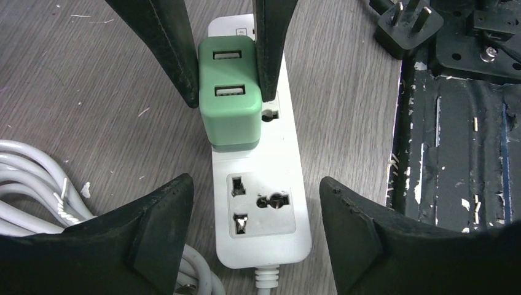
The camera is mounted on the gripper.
Reading the image from its top edge downward, does the white power strip seen at (263, 233) come before the pale green USB plug seen at (230, 96)?

No

Reading the image from its top edge downward, does the white power strip seen at (263, 233) come after the pale green USB plug seen at (230, 96)?

Yes

